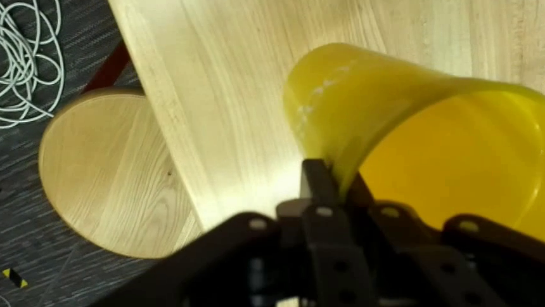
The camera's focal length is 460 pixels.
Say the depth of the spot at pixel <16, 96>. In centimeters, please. 142.9 cm
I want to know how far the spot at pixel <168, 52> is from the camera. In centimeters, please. 33.5 cm
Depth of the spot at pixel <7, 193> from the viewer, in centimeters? 162.1 cm
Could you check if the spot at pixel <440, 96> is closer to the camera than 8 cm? no
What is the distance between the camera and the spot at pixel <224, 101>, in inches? 13.9 in
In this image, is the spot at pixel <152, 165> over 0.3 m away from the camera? yes
